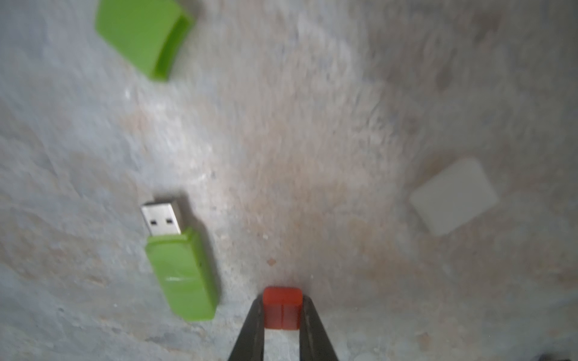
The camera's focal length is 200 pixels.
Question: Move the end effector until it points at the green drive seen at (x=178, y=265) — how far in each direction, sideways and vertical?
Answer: left by 4.0 cm, up by 2.9 cm

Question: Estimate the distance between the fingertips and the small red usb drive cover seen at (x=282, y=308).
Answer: 1.2 cm

